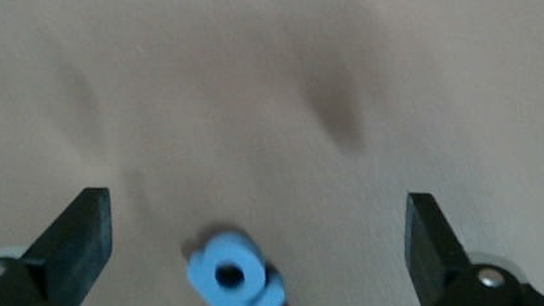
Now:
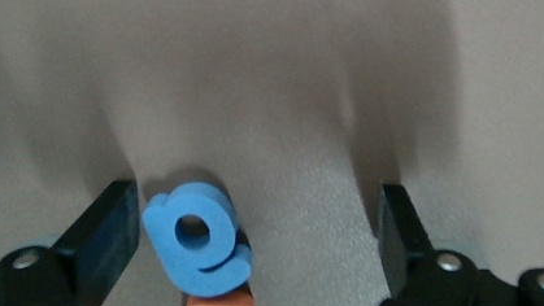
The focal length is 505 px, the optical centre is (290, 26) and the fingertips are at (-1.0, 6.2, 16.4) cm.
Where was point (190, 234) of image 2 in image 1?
[228, 280]
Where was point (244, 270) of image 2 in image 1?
[279, 295]
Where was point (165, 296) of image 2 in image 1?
out of view
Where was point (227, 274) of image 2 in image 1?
[267, 302]
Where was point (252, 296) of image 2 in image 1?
out of view
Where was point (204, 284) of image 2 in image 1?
out of view
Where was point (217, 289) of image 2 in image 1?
out of view
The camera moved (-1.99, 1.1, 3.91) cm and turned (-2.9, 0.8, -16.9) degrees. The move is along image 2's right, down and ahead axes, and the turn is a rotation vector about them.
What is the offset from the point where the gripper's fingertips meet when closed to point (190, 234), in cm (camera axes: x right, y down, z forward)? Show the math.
In image 1: (228, 280)
Lens distortion: small
Corrected for the turn = (228, 280) rotated by (2.9, -0.8, 16.9) degrees = (156, 221)
Parallax in x = 156 - 190 = -34 px
Pixels from centre = 156 - 290 = -134 px
Depth = (focal length · move right - pixels from centre · move ahead) / parallax = (505 · (-1.99) - (-134) · 3.91) / (-34) = (-1004.95 - (-523.94)) / (-34) = -481.01 / (-34) = 14.1 cm
Right of the camera = (x - centre x) · depth / focal length = (190 - 290) · 14.1 / 505 = -2.8 cm
Down from the camera = (y - centre y) · depth / focal length = (234 - 26) · 14.1 / 505 = 5.8 cm
From the fingertips = (right, down, depth) - fingertips = (-2.8, 5.8, 14.1) - (-1.0, 6.2, 16.4) = (-1.8, -0.4, -2.3) cm
Between the fingers? yes
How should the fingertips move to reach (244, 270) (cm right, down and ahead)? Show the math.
In image 1: (279, 295)
Lens distortion: small
Corrected for the turn = (279, 295) rotated by (2.9, -0.8, 16.9) degrees = (200, 248)
Parallax in x = 200 - 244 = -44 px
Pixels from centre = 200 - 290 = -90 px
Depth = (focal length · move right - pixels from centre · move ahead) / parallax = (505 · (-1.99) - (-90) · 3.91) / (-44) = (-1004.95 - (-351.9)) / (-44) = -653.05 / (-44) = 14.8 cm
Right of the camera = (x - centre x) · depth / focal length = (244 - 290) · 14.8 / 505 = -1.3 cm
Down from the camera = (y - centre y) · depth / focal length = (270 - 26) · 14.8 / 505 = 7.2 cm
From the fingertips = (right, down, depth) - fingertips = (-1.3, 7.2, 14.8) - (-1.0, 6.2, 16.4) = (-0.3, 1.0, -1.6) cm
Between the fingers? yes
